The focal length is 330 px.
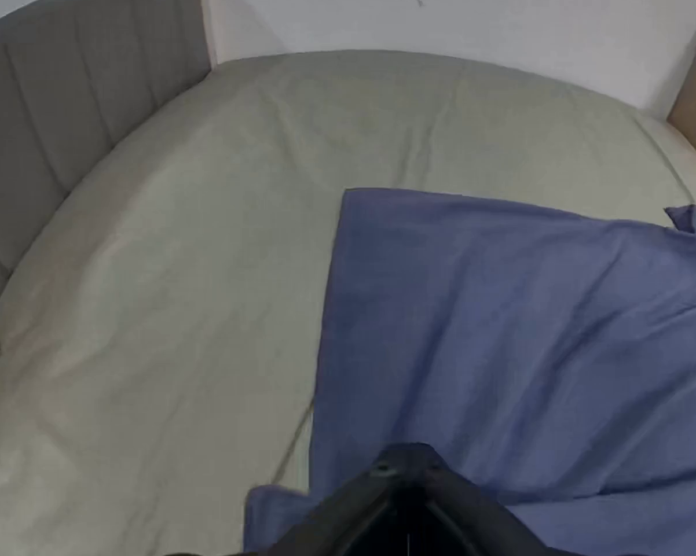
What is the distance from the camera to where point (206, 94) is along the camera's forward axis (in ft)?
2.072

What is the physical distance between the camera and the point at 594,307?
22.7 cm

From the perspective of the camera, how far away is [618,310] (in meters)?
0.222

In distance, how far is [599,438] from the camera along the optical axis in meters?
0.161

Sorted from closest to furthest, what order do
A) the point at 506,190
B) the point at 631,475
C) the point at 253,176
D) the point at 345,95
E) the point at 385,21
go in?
the point at 631,475, the point at 506,190, the point at 253,176, the point at 345,95, the point at 385,21

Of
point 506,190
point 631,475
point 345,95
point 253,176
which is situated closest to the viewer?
point 631,475

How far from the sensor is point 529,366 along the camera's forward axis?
20.3cm

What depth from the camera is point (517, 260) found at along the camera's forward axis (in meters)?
0.257

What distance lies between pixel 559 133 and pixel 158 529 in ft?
2.326

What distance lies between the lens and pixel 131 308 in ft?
0.881

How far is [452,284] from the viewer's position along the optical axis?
0.247 m

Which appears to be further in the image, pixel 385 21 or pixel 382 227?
pixel 385 21

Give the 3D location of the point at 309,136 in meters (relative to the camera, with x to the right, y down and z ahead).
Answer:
(-0.058, -0.193, 0.430)

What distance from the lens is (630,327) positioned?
0.696ft

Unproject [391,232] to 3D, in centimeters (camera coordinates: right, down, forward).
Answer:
(3.8, -4.1, 29.0)

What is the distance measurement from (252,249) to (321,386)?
148mm

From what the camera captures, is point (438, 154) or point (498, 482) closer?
point (498, 482)

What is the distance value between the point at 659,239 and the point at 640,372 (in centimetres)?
19.4

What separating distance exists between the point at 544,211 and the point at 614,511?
284 mm

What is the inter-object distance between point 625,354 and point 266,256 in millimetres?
323

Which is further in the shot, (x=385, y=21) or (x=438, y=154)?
(x=385, y=21)

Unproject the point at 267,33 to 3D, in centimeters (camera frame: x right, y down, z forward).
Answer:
(-26.6, -71.1, 78.7)

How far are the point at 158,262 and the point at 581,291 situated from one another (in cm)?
39.7
